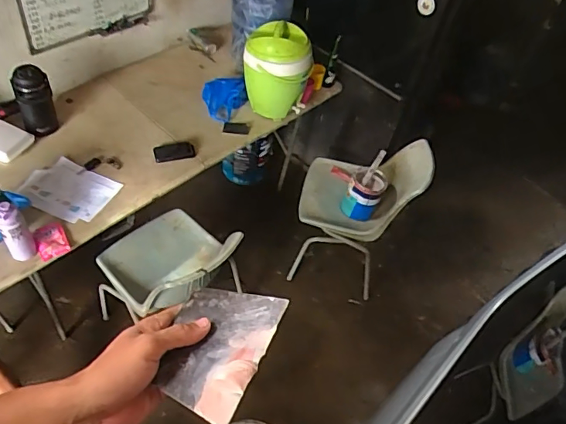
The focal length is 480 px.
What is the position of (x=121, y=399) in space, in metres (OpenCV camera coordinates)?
(-0.136, 0.158, 0.398)

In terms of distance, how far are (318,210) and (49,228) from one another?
3.803 ft

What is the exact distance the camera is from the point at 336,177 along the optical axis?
2390 millimetres

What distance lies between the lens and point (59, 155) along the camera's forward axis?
5.949ft

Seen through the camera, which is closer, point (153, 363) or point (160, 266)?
point (153, 363)

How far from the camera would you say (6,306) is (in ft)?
6.848

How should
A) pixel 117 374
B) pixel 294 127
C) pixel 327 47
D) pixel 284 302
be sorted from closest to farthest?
pixel 117 374 < pixel 284 302 < pixel 327 47 < pixel 294 127

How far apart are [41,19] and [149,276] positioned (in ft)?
3.557

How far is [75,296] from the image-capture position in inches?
86.97

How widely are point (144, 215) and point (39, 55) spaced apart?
793mm

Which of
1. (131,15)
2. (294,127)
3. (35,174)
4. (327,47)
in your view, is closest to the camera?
(35,174)

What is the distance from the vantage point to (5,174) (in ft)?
5.737

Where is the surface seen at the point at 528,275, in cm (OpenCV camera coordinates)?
(47.9, 12.4, 96.7)

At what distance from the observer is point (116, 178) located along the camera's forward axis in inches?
70.81

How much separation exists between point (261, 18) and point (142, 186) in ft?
2.821

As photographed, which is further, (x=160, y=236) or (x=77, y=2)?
(x=160, y=236)

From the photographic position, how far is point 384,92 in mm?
2272

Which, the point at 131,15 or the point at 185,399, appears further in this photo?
the point at 131,15

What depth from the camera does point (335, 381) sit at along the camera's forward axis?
2.250 metres

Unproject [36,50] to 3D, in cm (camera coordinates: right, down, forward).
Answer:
(-94.8, -62.2, 182.8)

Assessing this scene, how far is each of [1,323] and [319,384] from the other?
1457mm

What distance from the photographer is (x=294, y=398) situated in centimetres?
221.3

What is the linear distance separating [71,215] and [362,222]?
4.198 feet
